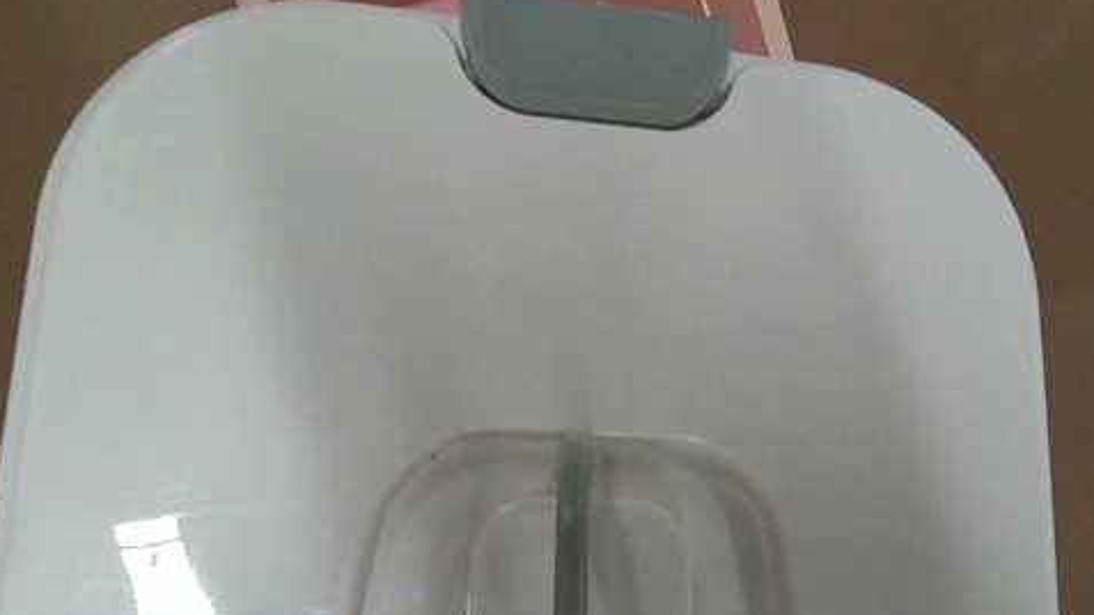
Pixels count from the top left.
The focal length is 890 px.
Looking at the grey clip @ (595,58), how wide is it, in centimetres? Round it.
3
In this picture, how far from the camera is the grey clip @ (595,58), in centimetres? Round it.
21
